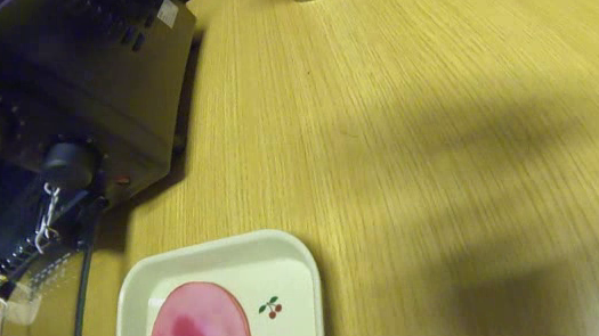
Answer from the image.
What distance is the surface at (308,66) from the camera at?
Answer:
Maybe 249 millimeters.
In this picture, how far from the camera is the round wooden table at (496,166)?
Answer:
It's 146 millimeters away.
Find the depth of the black oven at (61,110).
Answer:
Roughly 182 millimeters.
depth from camera for the cream tray at (221,263)
Answer:
193 millimeters or so.
